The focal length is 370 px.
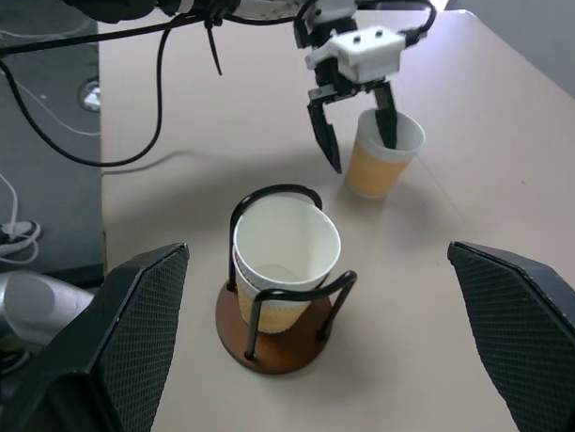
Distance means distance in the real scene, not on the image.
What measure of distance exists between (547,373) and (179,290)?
81 millimetres

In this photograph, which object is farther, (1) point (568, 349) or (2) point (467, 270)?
(2) point (467, 270)

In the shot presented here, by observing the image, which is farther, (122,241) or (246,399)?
(122,241)

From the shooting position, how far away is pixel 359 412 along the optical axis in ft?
0.957

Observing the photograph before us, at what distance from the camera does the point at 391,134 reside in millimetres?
389

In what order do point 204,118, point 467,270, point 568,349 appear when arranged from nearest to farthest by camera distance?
1. point 568,349
2. point 467,270
3. point 204,118

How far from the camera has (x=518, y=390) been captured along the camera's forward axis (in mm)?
75

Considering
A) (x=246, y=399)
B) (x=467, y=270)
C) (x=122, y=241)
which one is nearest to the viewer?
(x=467, y=270)

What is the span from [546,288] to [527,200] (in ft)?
1.568

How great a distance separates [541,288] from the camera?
0.234 feet

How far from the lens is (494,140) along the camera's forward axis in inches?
21.37

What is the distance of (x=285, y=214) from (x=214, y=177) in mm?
176

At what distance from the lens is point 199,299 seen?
1.077ft

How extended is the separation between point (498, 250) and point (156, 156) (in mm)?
400

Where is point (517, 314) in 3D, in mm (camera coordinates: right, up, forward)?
(47, -20, 76)

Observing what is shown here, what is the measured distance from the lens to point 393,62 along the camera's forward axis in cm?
31.3

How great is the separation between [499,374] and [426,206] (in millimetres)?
380

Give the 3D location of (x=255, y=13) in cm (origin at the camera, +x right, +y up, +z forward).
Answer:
(-3.0, 19.0, 34.6)

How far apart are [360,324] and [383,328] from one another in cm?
2.2

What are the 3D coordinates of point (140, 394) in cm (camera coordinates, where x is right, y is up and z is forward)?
(-2.8, -3.4, 6.9)

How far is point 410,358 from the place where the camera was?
0.324 meters

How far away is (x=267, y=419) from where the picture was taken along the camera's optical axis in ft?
0.916
